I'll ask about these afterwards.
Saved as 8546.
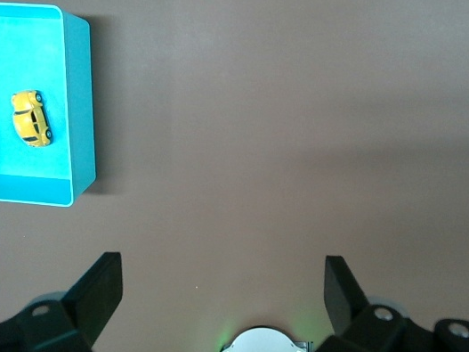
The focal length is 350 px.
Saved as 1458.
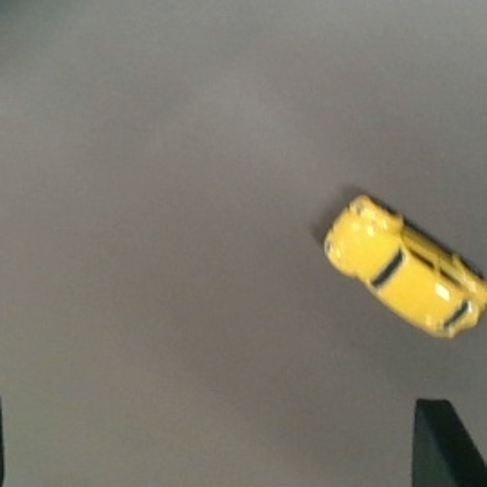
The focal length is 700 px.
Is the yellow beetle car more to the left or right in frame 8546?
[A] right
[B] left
[B] left
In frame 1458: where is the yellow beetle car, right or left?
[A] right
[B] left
[A] right
